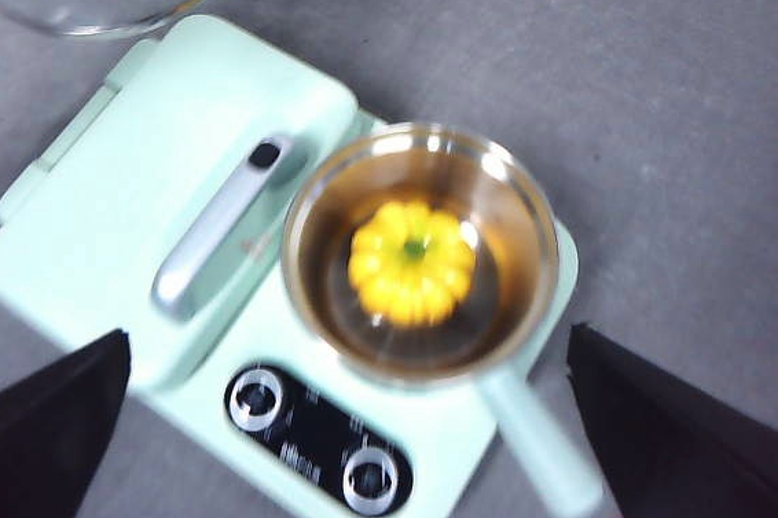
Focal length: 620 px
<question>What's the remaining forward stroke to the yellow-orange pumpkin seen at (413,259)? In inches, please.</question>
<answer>Roughly 9.1 in.</answer>
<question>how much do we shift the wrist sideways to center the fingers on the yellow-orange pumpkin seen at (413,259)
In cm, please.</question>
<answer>3.8 cm to the right, roughly.</answer>
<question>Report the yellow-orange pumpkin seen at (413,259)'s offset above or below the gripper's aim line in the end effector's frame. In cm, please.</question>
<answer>The gripper should go 9.6 cm down.</answer>
